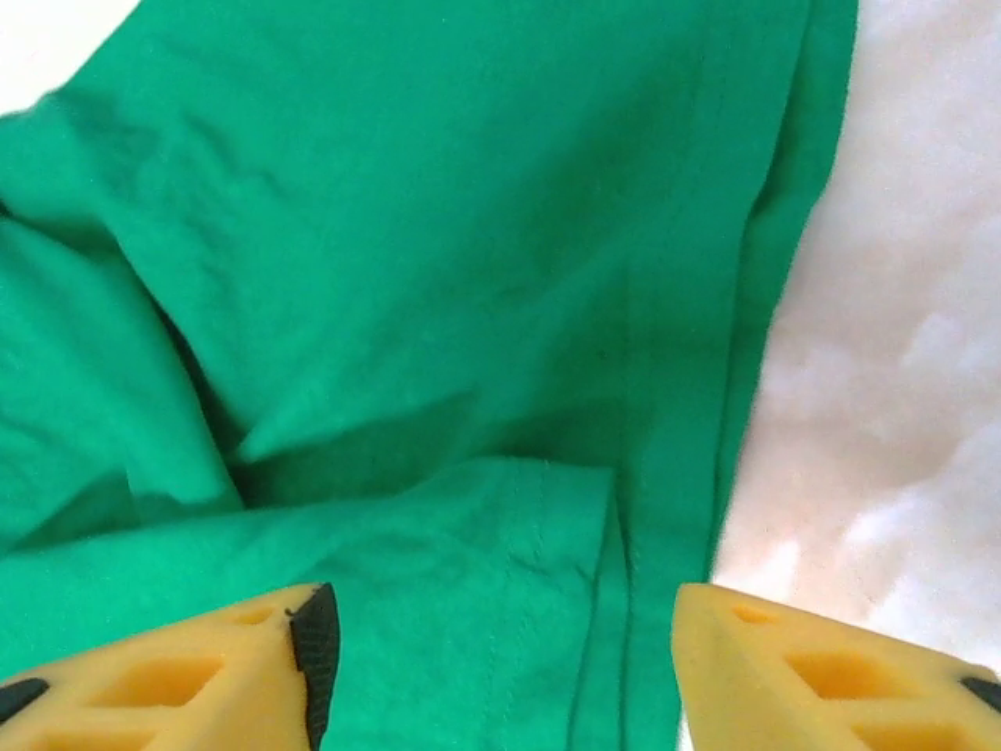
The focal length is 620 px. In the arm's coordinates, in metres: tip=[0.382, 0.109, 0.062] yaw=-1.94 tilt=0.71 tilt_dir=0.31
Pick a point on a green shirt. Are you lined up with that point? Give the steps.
Green shirt: pixel (438, 235)
Spot straight below the gripper: (602, 561)
Error right in the image ≈ -0.045 m
Error up in the image ≈ 0.079 m
Image right, in the arm's axes = (cos(yaw), sin(yaw)) = (cos(-1.94), sin(-1.94)) = (-0.361, -0.933)
Image up, in the arm's axes = (-sin(yaw), cos(yaw)) = (0.933, -0.361)
Move = error right · image right + error up · image up = -0.045 · (-0.361, -0.933) + 0.079 · (0.933, -0.361) = (0.090, 0.013) m
Target = tip + move = (0.382, 0.109) + (0.090, 0.013) = (0.472, 0.122) m
Length of the move = √(0.090² + 0.013²) = 0.091 m
Lined up (within 0.02 m)? 0.091 ≥ 0.02, so no
